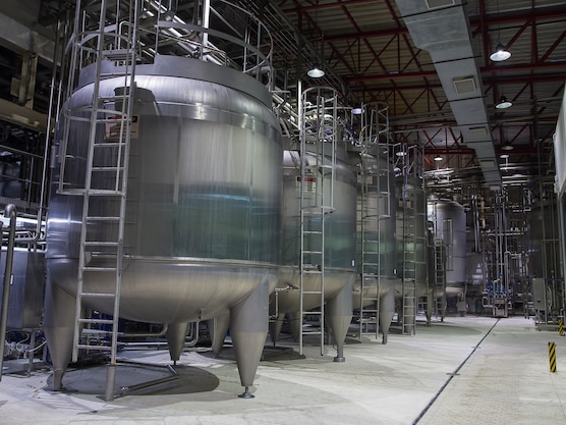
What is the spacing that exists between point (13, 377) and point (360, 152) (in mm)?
8836

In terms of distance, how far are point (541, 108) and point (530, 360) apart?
12276 mm

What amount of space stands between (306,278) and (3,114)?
21.5ft

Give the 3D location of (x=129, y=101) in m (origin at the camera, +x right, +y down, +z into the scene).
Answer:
(-1.89, -1.37, 6.34)

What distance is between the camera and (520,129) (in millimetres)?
23833

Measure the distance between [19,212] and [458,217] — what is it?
20.9m

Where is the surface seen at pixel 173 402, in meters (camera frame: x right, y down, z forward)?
(-1.43, 2.47, 6.68)

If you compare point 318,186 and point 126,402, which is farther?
point 318,186

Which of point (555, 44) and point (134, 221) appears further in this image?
point (555, 44)

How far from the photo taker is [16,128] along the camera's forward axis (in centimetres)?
1417

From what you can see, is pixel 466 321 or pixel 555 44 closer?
pixel 555 44

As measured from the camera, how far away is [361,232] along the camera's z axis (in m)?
13.1

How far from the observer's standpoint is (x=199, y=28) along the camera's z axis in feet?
23.1

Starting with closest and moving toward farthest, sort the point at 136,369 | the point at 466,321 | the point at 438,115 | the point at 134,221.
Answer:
the point at 134,221 < the point at 136,369 < the point at 438,115 < the point at 466,321

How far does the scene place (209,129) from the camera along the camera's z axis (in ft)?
22.1

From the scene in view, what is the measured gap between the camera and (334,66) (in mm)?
18329

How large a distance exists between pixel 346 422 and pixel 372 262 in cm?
785

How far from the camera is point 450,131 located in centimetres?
2414

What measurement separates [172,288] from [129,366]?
3405mm

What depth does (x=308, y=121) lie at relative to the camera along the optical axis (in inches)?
492

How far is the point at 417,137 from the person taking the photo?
23.2 m

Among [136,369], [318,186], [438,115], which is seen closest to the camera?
[136,369]

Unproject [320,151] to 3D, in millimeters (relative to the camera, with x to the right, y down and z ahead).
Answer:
(796, -1307, 10901)
